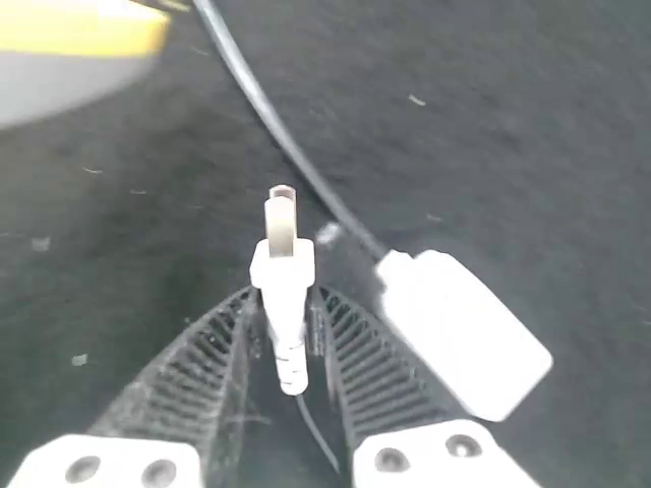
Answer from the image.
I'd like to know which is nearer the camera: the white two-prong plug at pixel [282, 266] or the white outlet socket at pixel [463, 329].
the white two-prong plug
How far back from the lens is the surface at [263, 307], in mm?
119 mm
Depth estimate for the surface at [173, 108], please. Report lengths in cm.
16.2 cm
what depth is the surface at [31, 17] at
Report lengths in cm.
7.4 cm
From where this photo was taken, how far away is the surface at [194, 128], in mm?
162 mm
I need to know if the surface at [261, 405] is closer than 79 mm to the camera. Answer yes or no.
no
